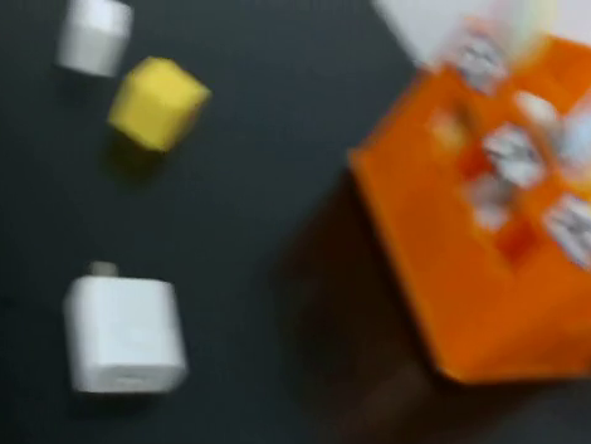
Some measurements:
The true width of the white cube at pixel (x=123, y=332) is 0.06 meters.
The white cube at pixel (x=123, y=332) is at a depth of 0.39 meters.
